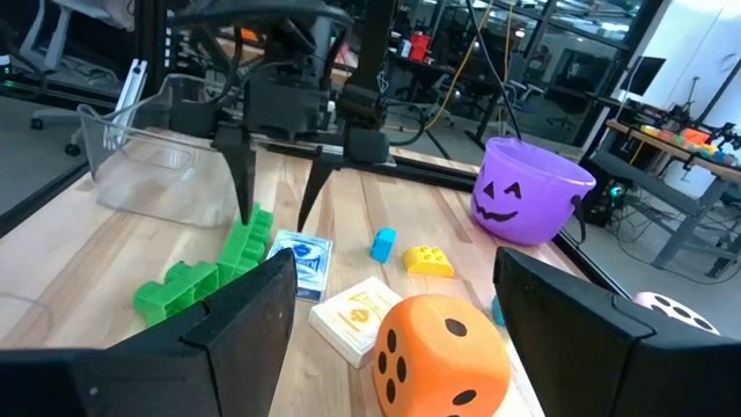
toward the orange die, the camera-relative depth direction for the small blue brick @ (384, 239): closer
Horizontal move in the image needed to bring the white-blue card pack to the orange die: right.
Sliding the orange die over to the white-blue card pack would move it in the image in this vertical direction: up.
the white-blue card pack is the destination; in depth from the camera, the orange die goes farther
